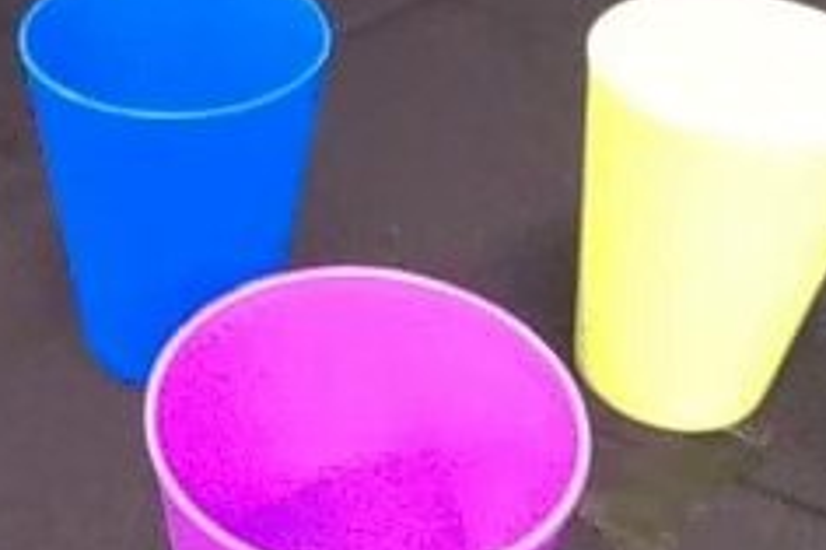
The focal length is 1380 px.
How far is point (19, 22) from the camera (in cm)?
44.5
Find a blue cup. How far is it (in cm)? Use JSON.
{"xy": [176, 68], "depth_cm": 31.8}
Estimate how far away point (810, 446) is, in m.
0.308
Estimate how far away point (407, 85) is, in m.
0.423
